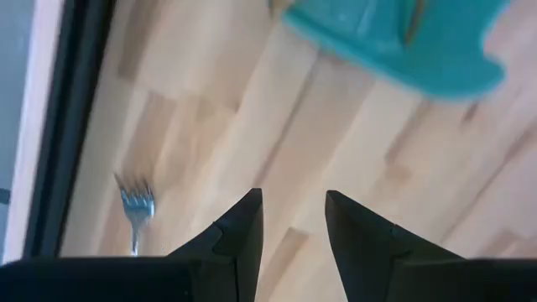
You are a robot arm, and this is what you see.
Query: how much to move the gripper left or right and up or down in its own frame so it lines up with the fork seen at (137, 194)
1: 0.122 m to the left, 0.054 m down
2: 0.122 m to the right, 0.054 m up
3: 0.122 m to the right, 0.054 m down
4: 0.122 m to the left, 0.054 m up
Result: 1
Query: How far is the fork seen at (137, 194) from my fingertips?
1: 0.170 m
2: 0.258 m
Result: 1
